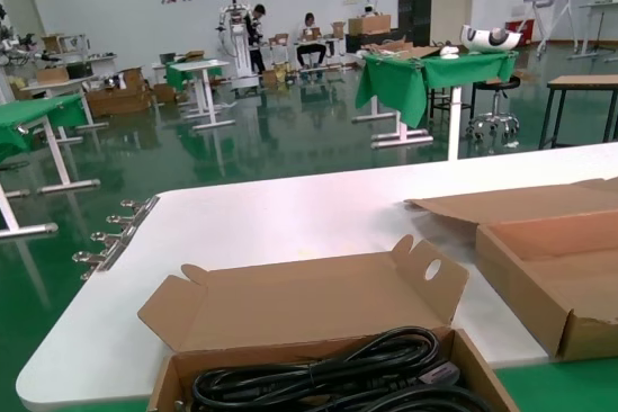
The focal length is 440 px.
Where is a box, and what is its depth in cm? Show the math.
Position in the image: (370, 25)
Opposite edges: (350, 26), (390, 23)
Apparent size = sqrt((390 - 350)^2 + (26 - 23)^2) = 40 px
True size: about 43.5 cm
Distance from the camera = focal length * true size / apparent size = 440 * 43.5 / 40 = 478.5 cm
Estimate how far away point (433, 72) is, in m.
2.515
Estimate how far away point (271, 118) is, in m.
5.309
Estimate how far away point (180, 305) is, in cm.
45.9
